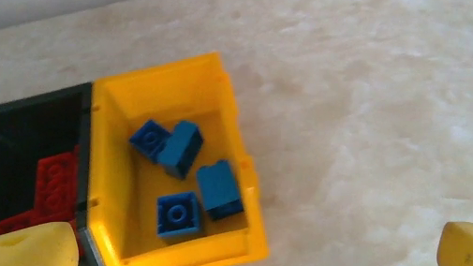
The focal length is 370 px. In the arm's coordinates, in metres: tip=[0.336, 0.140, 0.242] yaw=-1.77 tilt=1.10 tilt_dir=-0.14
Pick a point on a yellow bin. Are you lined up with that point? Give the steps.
Yellow bin: pixel (110, 183)
Spot straight below the gripper: below the image
Offset right in the image ≈ -0.139 m
Offset up in the image ≈ 0.099 m
Image right, in the arm's axes = (cos(yaw), sin(yaw)) = (cos(-1.77), sin(-1.77)) = (-0.198, -0.980)
Image up, in the arm's axes = (-sin(yaw), cos(yaw)) = (0.980, -0.198)
Move = offset right × image right + offset up × image up = -0.139 × (-0.198, -0.980) + 0.099 × (0.980, -0.198) = (0.125, 0.117) m
Goal = tip + move = (0.336, 0.140) + (0.125, 0.117) = (0.461, 0.257) m
Length of the move = √(0.125² + 0.117²) = 0.171 m
Lined up (within 0.02 m)? 0.171 ≥ 0.02, so no
